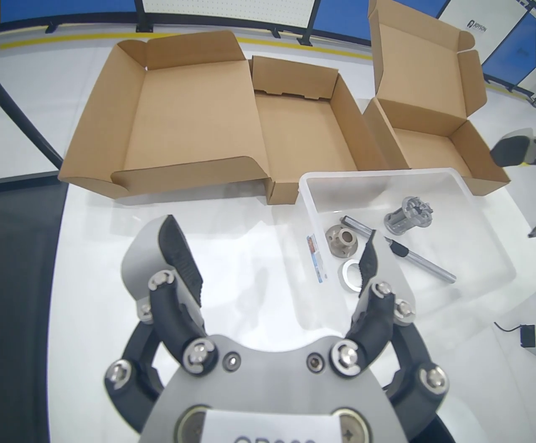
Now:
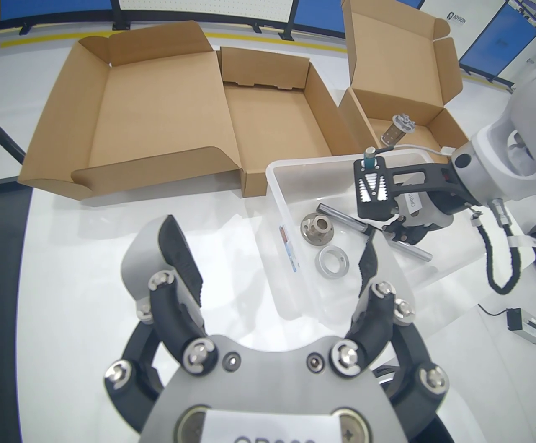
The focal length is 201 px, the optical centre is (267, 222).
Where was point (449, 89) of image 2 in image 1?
[473, 102]
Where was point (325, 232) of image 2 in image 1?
[350, 245]
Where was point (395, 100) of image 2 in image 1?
[419, 112]
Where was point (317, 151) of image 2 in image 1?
[341, 161]
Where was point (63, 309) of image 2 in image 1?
[95, 305]
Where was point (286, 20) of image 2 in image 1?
[305, 25]
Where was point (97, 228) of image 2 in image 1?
[129, 228]
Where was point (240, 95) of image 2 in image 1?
[268, 103]
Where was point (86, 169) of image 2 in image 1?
[124, 171]
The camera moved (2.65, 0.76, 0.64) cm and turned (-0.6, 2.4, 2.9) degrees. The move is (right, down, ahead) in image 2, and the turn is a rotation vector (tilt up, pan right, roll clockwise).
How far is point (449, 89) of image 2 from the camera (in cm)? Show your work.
Match in image 1: (473, 102)
Lens distortion: too large to triangulate
Estimated depth ≈ 48.8 cm
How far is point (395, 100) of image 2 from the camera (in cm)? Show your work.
Match in image 1: (419, 112)
Lens distortion: too large to triangulate
Estimated depth ≈ 48.3 cm
